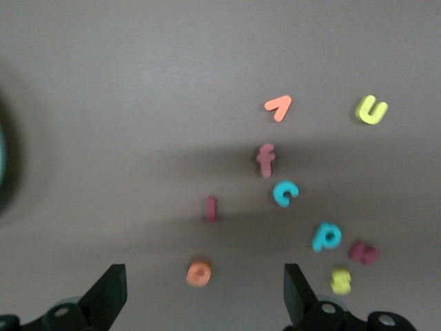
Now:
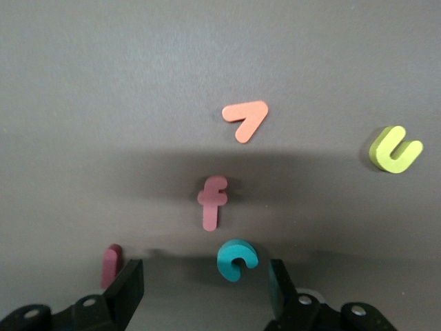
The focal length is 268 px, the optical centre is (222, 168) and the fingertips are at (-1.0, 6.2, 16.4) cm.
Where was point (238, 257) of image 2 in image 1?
[286, 191]
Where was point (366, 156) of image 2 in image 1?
[354, 116]
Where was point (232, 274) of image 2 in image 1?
[284, 202]
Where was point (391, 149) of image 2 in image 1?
[368, 110]
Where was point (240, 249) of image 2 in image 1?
[287, 186]
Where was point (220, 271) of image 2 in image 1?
[276, 201]
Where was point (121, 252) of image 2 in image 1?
[216, 200]
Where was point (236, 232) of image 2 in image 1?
[283, 177]
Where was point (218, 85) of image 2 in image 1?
[259, 89]
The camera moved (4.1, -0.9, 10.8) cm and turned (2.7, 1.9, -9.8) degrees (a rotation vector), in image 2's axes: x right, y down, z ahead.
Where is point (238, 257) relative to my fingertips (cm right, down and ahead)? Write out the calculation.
Match in image 1: (286, 191)
Lens distortion: small
Corrected for the turn = (286, 191) rotated by (-2.7, -1.9, 9.8) degrees = (271, 213)
Shift in y = 213 - 257 = -44 px
Pixels from centre = 213 - 168 = 45 px
Depth = (focal length * move down - pixels from centre * move ahead) / shift = (268 * (-0.9) - 45 * 10.8) / (-44) = (-241.2 - 486) / (-44) = -727.2 / (-44) = 16.5 cm
Right of the camera = (x - centre x) * depth / focal length = (238 - 222) * 16.5 / 268 = 1.0 cm
Down from the camera = (y - centre y) * depth / focal length = (257 - 168) * 16.5 / 268 = 5.5 cm
Offset = (right, down, depth) - fingertips = (1.0, 5.5, 16.5) - (-1.0, 6.2, 16.4) = (2.0, -0.7, 0.1) cm
Would the fingertips close on that exact spot? maybe
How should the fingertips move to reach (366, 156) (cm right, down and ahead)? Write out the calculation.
Match in image 1: (354, 116)
Lens distortion: small, but there's too little parallax to triangulate reliably
Estimated depth ≈ 16.1 cm
Right of the camera = (x - centre x) * depth / focal length = (366 - 222) * 16.1 / 268 = 8.7 cm
Down from the camera = (y - centre y) * depth / focal length = (156 - 168) * 16.1 / 268 = -0.7 cm
Offset = (right, down, depth) - fingertips = (8.7, -0.7, 16.1) - (-1.0, 6.2, 16.4) = (9.7, -6.9, -0.3) cm
Would the fingertips close on that exact spot? no
